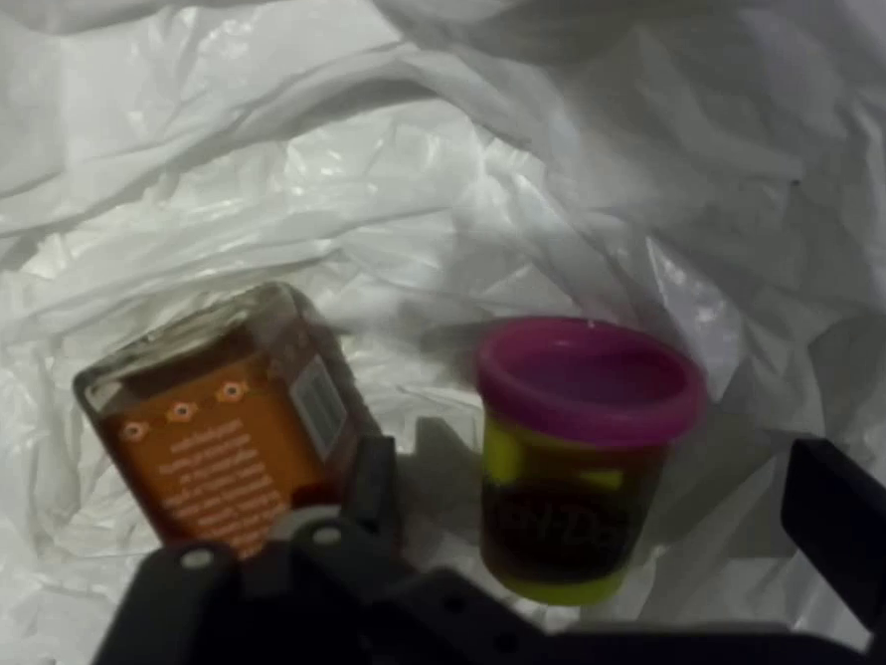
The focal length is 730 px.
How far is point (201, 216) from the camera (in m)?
0.178
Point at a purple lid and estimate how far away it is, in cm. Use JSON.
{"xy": [583, 379], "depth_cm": 16.7}
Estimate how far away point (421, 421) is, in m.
0.196
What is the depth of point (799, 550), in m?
0.155
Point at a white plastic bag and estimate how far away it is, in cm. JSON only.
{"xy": [764, 180], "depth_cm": 15.2}
